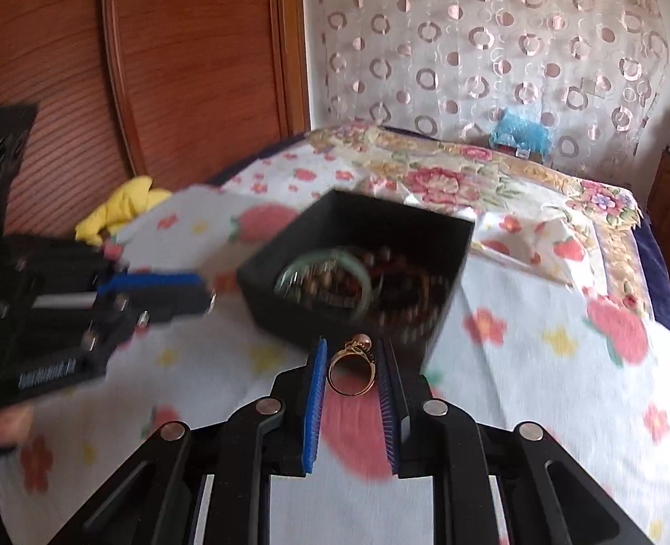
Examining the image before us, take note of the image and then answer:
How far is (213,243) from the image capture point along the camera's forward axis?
323 mm

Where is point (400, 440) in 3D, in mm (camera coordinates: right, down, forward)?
(16, 44, 72)

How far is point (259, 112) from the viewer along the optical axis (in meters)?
1.13

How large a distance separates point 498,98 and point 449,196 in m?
1.18

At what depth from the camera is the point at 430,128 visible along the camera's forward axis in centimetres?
184.9

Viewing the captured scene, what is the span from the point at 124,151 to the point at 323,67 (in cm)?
170.6

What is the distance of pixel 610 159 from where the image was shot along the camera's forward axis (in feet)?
4.08

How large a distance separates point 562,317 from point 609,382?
0.07m

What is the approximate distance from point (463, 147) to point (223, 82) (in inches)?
39.08

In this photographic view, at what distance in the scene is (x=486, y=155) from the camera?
1122mm

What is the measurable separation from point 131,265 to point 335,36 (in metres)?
2.15

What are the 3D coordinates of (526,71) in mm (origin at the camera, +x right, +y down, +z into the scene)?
(1100, -1176, 1299)

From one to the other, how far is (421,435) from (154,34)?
106.6 cm

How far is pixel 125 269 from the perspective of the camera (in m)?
0.14

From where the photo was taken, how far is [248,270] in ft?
0.67

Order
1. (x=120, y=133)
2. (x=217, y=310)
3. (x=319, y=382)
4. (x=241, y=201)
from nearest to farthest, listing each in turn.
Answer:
(x=319, y=382) < (x=217, y=310) < (x=241, y=201) < (x=120, y=133)

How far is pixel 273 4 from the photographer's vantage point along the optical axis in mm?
898

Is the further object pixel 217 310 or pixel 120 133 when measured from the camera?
pixel 120 133

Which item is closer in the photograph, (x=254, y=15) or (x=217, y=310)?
(x=217, y=310)

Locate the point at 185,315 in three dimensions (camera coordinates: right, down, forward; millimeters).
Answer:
(-76, 22, 146)

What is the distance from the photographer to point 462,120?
170.9 centimetres

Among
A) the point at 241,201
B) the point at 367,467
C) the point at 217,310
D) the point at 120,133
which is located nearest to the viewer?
the point at 367,467

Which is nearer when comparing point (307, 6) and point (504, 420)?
point (504, 420)
